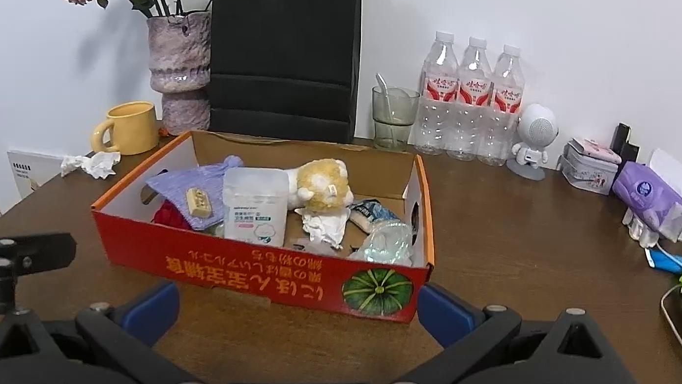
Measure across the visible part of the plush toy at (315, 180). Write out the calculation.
Real span ≈ 5.7 cm
Edges: (311, 162), (324, 213)
Span in pixels = √((324 - 311)² + (213 - 162)²) = 53 px
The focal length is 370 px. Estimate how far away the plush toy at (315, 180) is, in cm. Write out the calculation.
Distance = focal length × real span / span in pixels = 370 × 5.7 / 53 = 39.8 cm
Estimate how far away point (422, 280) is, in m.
0.279
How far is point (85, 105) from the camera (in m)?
0.868
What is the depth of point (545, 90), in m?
0.571
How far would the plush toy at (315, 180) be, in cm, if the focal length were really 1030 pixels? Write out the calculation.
Distance = focal length × real span / span in pixels = 1030 × 5.7 / 53 = 110.8 cm
